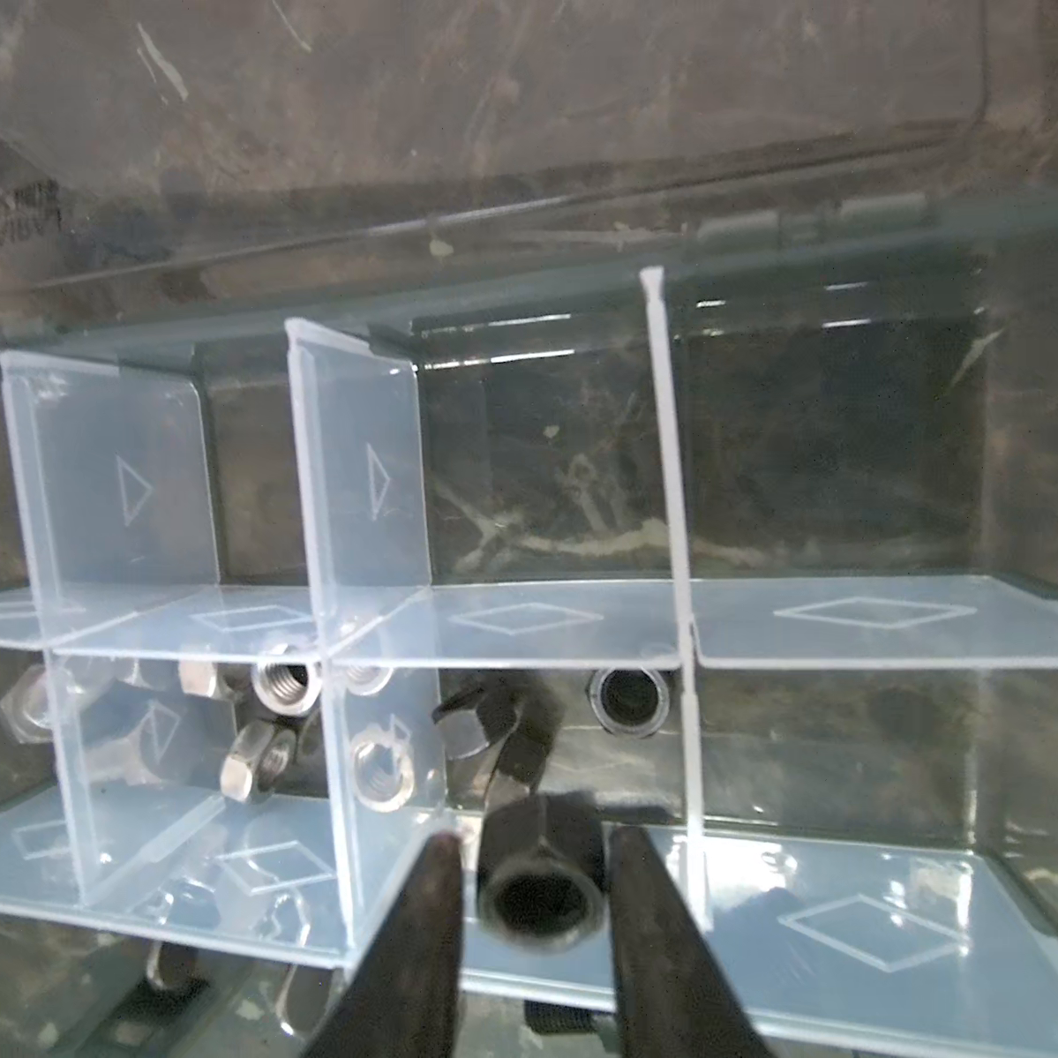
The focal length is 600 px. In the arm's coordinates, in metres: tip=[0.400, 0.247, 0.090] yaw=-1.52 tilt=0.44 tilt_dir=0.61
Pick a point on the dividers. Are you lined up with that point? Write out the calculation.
Dividers: pixel (678, 551)
Spot straight below the gripper: (538, 864)
Gap right in the picture ≈ 0.020 m
Gap up in the picture ≈ 0.046 m
Picture right, in the arm's axes = (cos(yaw), sin(yaw)) = (cos(-1.52), sin(-1.52)) = (0.051, -0.999)
Picture up, in the arm's axes = (-sin(yaw), cos(yaw)) = (0.999, 0.051)
Move = gap right · picture right + gap up · picture up = 0.020 · (0.051, -0.999) + 0.046 · (0.999, 0.051) = (0.047, -0.018) m
Target = tip + move = (0.400, 0.247) + (0.047, -0.018) = (0.447, 0.229) m
Length of the move = √(0.047² + (-0.018)²) = 0.050 m
Lined up (within 0.02 m)? 0.050 ≥ 0.02, so no
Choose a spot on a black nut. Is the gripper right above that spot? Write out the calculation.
Black nut: pixel (537, 893)
Spot straight below the gripper: (538, 864)
Gap right in the picture ≈ 0.000 m
Gap up in the picture ≈ -0.006 m
Picture right, in the arm's axes = (cos(yaw), sin(yaw)) = (cos(-1.52), sin(-1.52)) = (0.051, -0.999)
Picture up, in the arm's axes = (-sin(yaw), cos(yaw)) = (0.999, 0.051)
Move = gap right · picture right + gap up · picture up = 0.000 · (0.051, -0.999) + (-0.006) · (0.999, 0.051) = (-0.006, 0.000) m
Target = tip + move = (0.400, 0.247) + (-0.006, 0.000) = (0.394, 0.247) m
Length of the move = √((-0.006)² + 0.000²) = 0.006 m
Lined up (within 0.02 m)? 0.006 < 0.02, so yes
